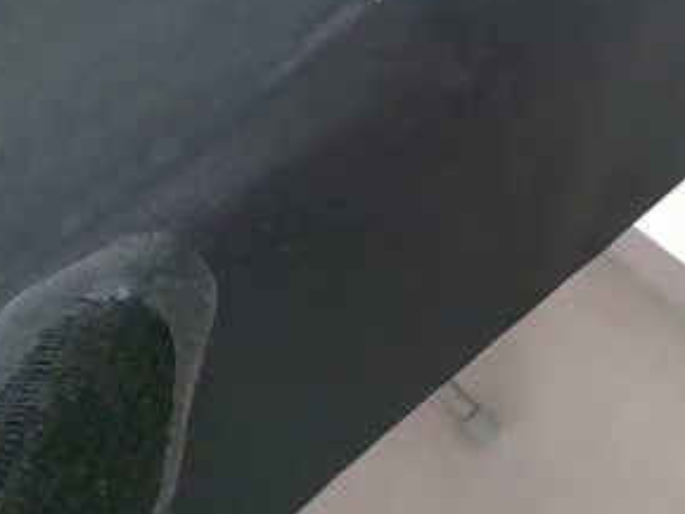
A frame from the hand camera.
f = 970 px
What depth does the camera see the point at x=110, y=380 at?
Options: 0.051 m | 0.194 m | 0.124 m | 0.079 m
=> 0.079 m
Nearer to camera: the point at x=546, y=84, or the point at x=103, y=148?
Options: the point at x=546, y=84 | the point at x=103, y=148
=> the point at x=103, y=148
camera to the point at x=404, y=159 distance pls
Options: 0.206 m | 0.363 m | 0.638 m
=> 0.206 m
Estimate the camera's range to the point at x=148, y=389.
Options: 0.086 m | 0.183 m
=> 0.086 m
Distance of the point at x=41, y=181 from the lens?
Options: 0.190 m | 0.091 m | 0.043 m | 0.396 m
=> 0.190 m
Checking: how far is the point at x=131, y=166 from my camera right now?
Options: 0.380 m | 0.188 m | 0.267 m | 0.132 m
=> 0.188 m
